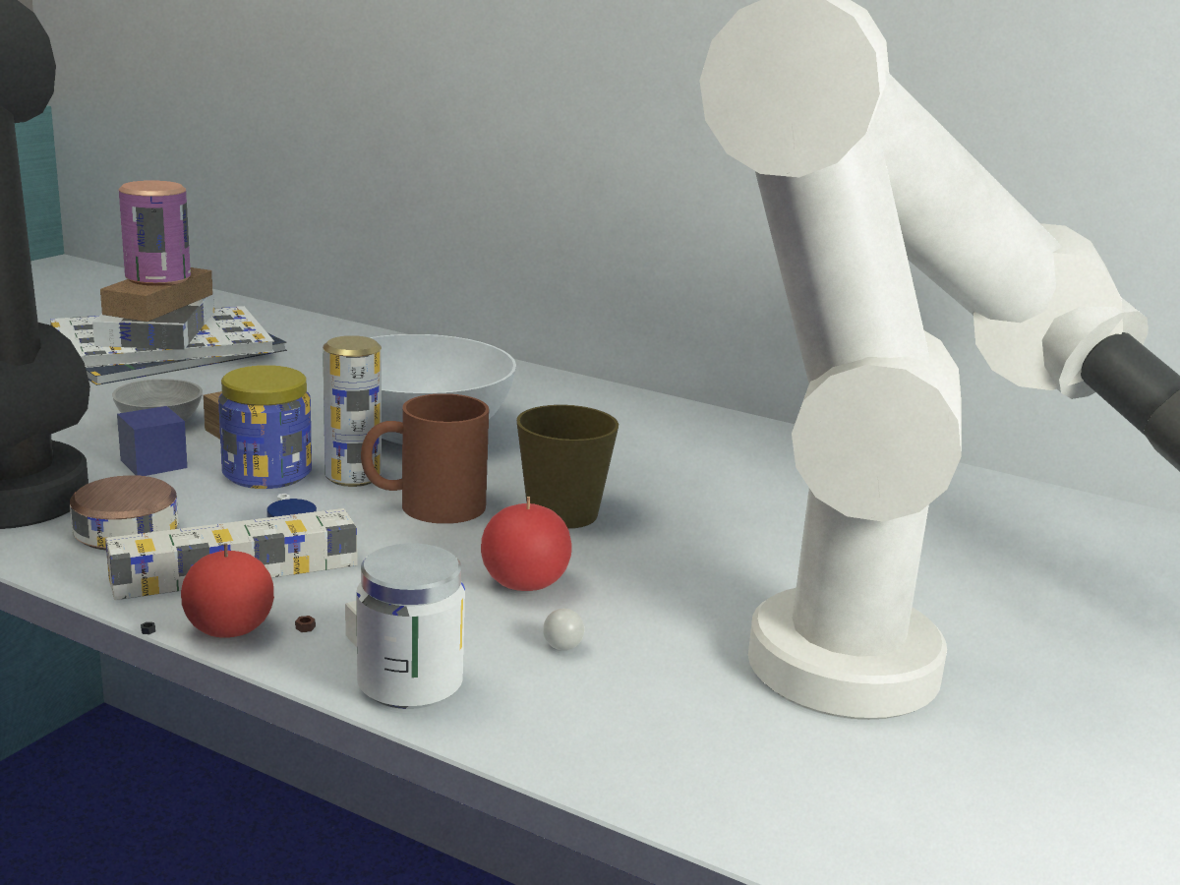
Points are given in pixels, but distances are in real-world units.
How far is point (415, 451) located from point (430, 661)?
1.023 ft

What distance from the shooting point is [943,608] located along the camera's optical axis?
1.06m

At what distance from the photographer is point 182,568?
100.8cm

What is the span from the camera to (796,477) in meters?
1.31

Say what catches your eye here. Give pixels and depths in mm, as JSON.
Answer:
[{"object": "nut", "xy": [305, 623], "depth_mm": 965}, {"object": "can", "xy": [351, 406], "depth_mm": 1189}]

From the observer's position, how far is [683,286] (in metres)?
1.47

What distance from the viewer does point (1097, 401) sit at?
128.5 cm

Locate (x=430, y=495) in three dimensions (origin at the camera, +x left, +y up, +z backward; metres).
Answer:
(0.141, -0.046, -1.148)

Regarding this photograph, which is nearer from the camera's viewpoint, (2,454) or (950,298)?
(2,454)

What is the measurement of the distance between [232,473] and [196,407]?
0.17m

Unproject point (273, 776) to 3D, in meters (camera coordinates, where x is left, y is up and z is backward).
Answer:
(0.507, -0.536, -2.089)

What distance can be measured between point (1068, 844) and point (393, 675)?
0.43 m

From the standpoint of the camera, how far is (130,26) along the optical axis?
177.4cm

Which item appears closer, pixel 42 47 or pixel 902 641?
pixel 902 641

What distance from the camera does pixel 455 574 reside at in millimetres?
866

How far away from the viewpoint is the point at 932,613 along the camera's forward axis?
3.456 feet

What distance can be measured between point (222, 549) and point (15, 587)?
0.16m

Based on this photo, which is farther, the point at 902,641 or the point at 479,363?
the point at 479,363
